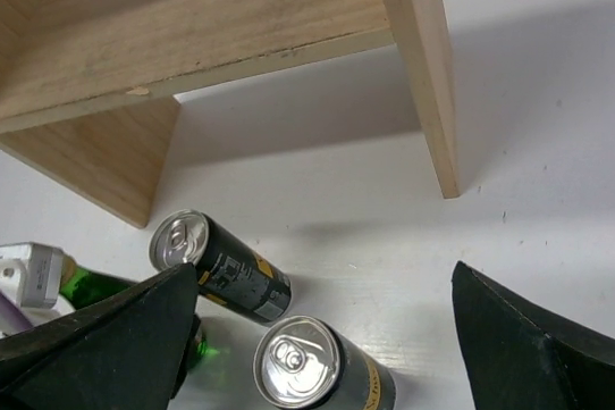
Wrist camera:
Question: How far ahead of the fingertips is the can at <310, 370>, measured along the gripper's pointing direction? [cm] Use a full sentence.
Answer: Only counting the approach direction, the can at <310, 370> is forward of the fingertip plane by 1.6 centimeters.

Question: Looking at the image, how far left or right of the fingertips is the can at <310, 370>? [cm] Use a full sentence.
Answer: Lining my fingers up with the can at <310, 370> takes a sideways move of 1.1 centimeters left.

